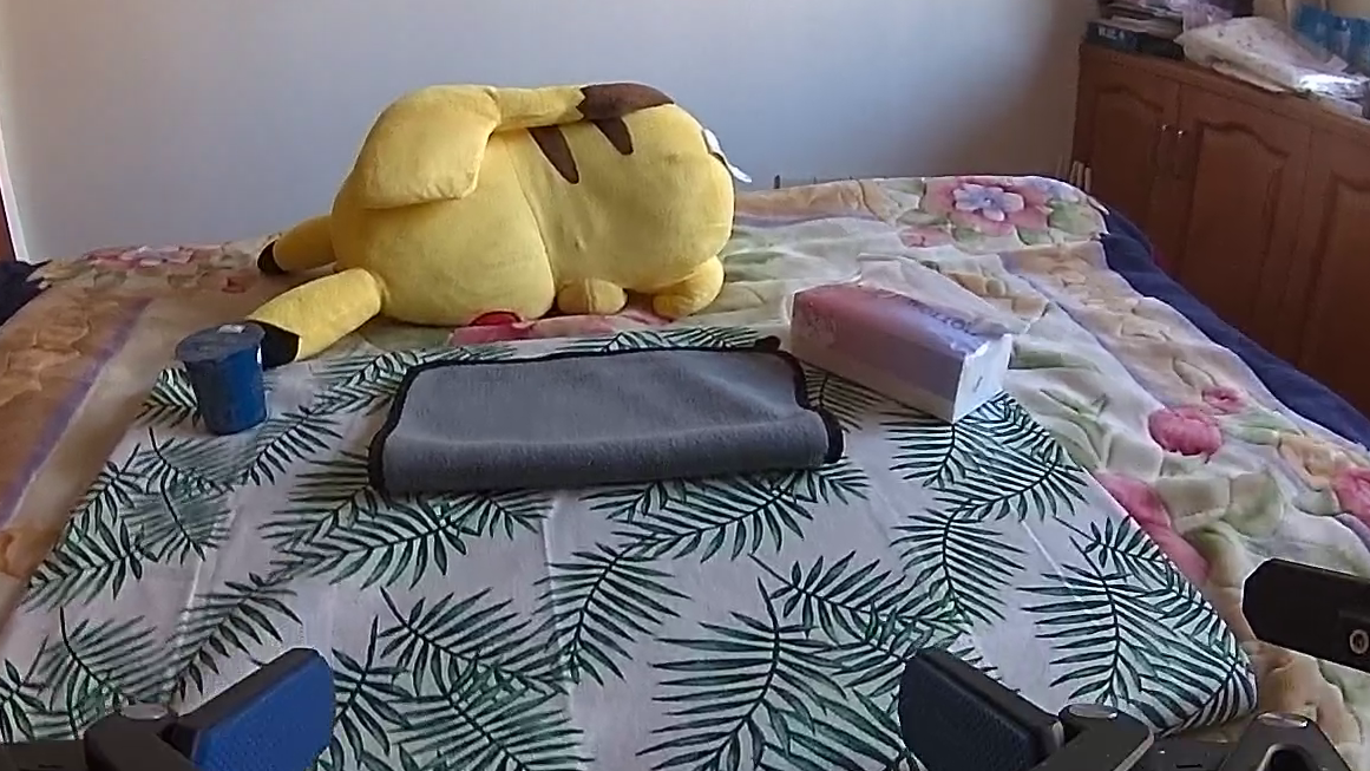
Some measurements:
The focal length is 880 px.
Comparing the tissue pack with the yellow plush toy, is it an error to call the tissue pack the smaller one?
No.
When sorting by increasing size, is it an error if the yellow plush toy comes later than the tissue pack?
No.
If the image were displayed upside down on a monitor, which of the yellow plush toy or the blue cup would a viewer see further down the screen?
The yellow plush toy.
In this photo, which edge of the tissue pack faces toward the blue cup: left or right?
Left.
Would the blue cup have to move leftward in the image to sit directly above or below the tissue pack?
No.
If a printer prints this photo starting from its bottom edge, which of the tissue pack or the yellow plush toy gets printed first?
The tissue pack.
